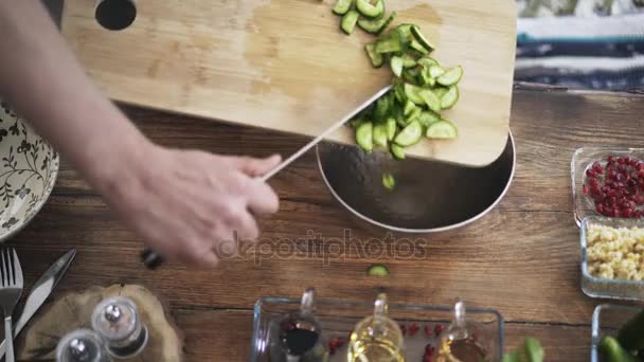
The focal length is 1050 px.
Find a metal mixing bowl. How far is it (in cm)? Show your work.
Location: (414, 188)
Opposite edges: (325, 182), (503, 193)
Apparent size = √((503 - 325)² + (193 - 182)²) = 178 px
Actual size ≈ 20.0 cm
Depth = focal length · actual size / apparent size = 1050 · 20.0 / 178 = 118.0 cm
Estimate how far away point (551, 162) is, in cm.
120.2
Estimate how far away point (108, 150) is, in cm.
91.5
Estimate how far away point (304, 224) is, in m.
1.18
